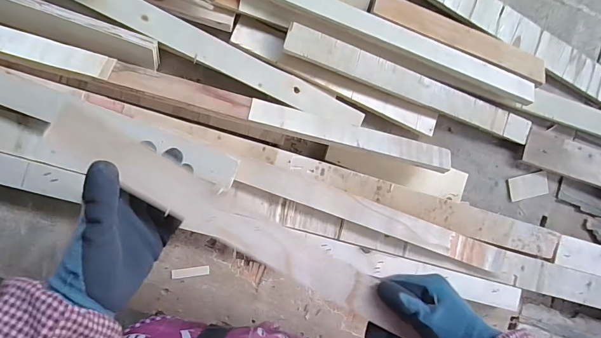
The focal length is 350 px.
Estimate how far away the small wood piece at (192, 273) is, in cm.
51.0
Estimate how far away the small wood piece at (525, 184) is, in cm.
59.4
